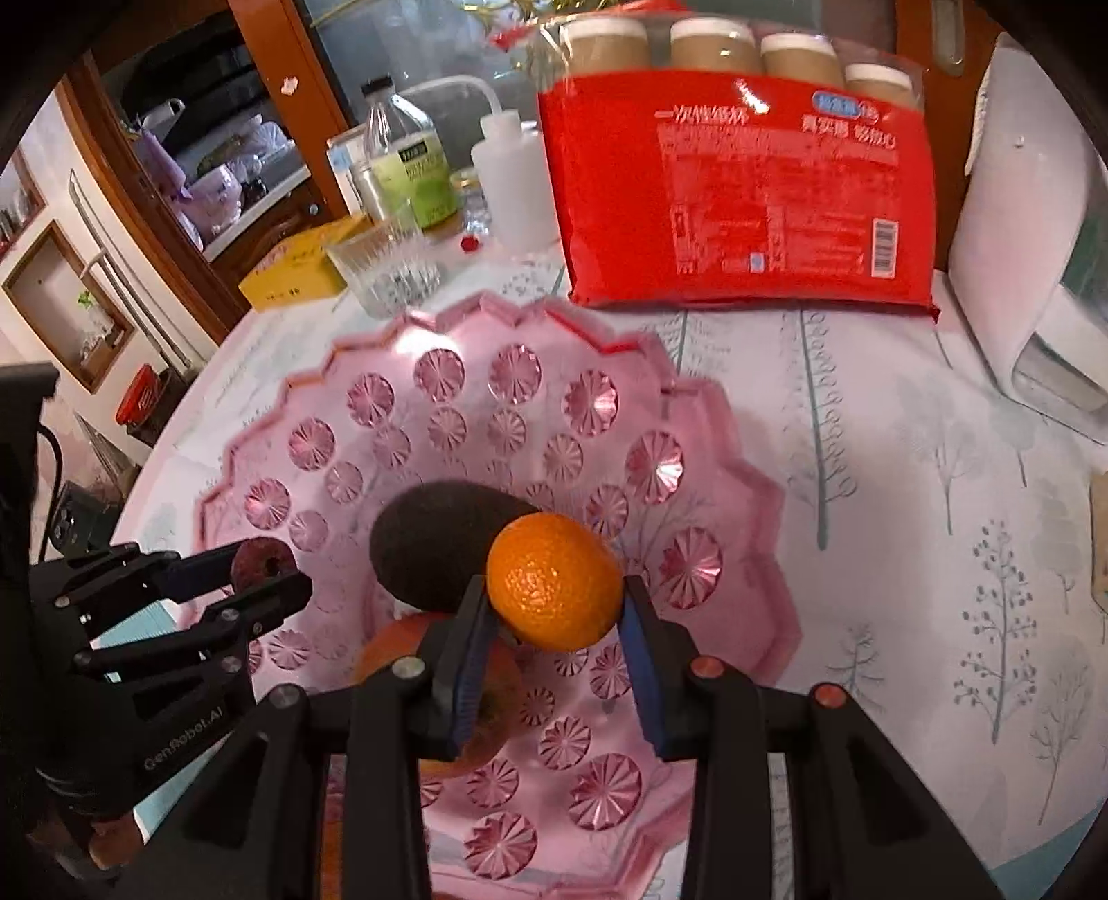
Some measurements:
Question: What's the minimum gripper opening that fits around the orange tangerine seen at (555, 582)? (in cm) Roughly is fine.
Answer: My estimate is 4 cm.

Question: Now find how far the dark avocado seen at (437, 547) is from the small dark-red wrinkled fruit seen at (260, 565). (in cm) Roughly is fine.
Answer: It comes to 8 cm.

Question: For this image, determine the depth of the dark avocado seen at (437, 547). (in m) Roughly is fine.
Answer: Roughly 0.15 m.

